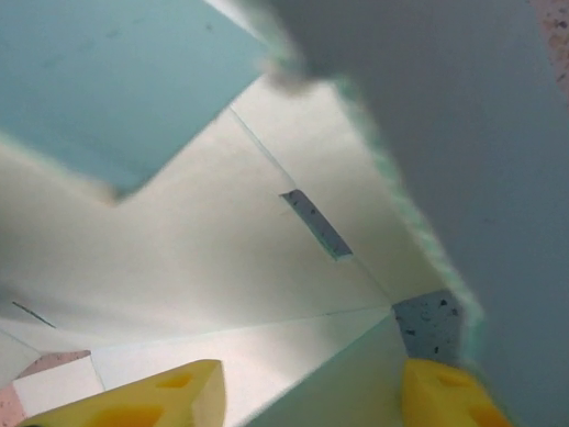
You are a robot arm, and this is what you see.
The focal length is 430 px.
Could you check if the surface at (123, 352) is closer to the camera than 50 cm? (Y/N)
Y.

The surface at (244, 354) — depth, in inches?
Approximately 6.4 in.

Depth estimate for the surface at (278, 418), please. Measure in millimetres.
About 72 mm from the camera.

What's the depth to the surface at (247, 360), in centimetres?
That's 16.1 cm.

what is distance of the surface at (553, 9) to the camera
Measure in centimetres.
The camera is 12.1 cm from the surface at (553, 9).

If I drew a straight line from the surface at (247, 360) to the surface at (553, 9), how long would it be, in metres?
Estimated: 0.152 m.

